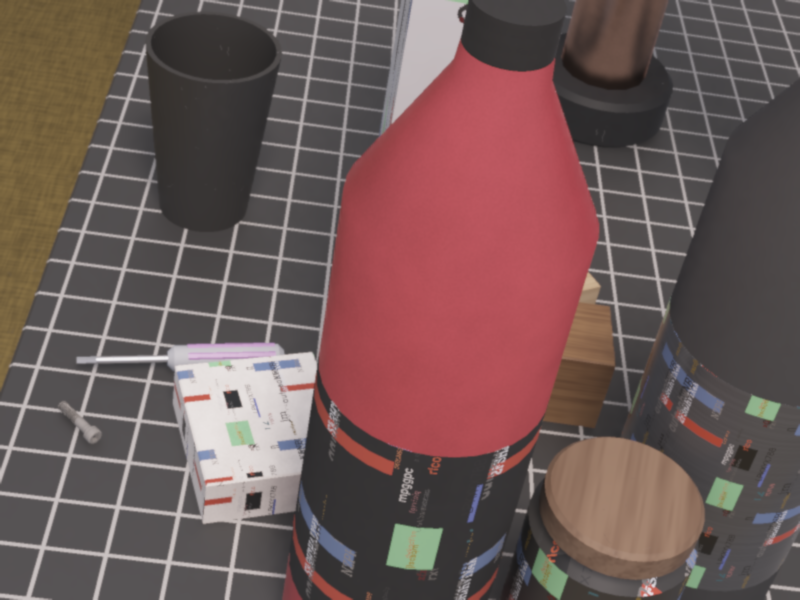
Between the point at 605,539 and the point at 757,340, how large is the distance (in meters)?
0.10

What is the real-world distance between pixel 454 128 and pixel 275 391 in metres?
0.28

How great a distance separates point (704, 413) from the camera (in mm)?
556

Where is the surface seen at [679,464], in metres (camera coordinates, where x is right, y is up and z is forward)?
(0.116, -0.068, 0.577)

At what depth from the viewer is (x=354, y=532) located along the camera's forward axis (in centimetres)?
52.6

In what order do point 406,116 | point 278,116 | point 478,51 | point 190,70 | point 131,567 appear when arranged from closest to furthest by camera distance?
point 478,51 < point 406,116 < point 131,567 < point 190,70 < point 278,116

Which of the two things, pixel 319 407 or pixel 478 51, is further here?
pixel 319 407

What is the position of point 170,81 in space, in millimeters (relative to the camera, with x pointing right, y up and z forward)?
(-122, 116, 740)

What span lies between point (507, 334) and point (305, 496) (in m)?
0.14

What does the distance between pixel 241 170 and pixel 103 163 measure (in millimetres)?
109

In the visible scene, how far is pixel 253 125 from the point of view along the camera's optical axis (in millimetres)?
769

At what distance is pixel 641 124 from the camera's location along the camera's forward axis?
935 mm

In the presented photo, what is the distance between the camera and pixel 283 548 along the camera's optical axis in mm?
645

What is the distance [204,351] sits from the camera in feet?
2.35

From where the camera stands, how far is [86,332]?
734 mm

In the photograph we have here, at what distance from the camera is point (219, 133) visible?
2.490 feet

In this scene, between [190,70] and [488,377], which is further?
[190,70]

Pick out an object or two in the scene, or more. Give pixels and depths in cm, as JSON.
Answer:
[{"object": "bottle", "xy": [444, 324], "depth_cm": 45.0}, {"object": "screwdriver", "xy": [195, 354], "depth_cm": 71.4}]
